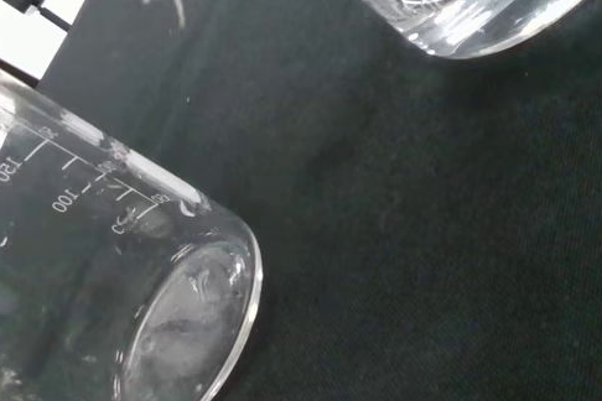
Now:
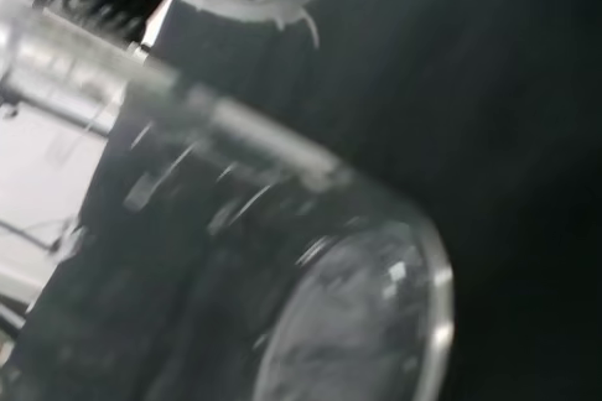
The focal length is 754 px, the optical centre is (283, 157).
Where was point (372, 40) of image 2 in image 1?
[245, 92]
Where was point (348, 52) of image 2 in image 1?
[228, 97]
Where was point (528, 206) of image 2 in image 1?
[316, 235]
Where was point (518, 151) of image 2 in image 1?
[317, 199]
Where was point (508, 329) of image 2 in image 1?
[292, 311]
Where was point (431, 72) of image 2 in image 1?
[279, 130]
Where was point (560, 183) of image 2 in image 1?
[334, 224]
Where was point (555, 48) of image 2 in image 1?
[349, 134]
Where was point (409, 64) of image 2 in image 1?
[266, 120]
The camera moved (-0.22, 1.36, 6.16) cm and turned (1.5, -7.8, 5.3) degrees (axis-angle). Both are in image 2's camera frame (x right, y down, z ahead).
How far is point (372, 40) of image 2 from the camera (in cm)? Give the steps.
Match in image 1: (245, 92)
Lens distortion: small
Corrected for the turn = (245, 92) rotated by (-1.5, 7.8, -5.3) degrees = (343, 111)
Shift in y = 111 − 40 = 71 px
Pixels from centre = 111 − 157 = -46 px
Depth = (focal length × move down − pixels from centre × move ahead) / shift = (754 × 1.36 − (-46) × 6.16) / 71 = (1025.44 − (-283.36)) / 71 = 1308.8 / 71 = 18.4 cm
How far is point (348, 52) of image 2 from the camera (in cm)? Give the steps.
Match in image 1: (228, 97)
Lens distortion: small
Corrected for the turn = (228, 97) rotated by (-1.5, 7.8, -5.3) degrees = (326, 117)
Shift in y = 117 − 52 = 65 px
Pixels from centre = 117 − 157 = -40 px
Depth = (focal length × move down − pixels from centre × move ahead) / shift = (754 × 1.36 − (-40) × 6.16) / 65 = (1025.44 − (-246.4)) / 65 = 1271.84 / 65 = 19.6 cm
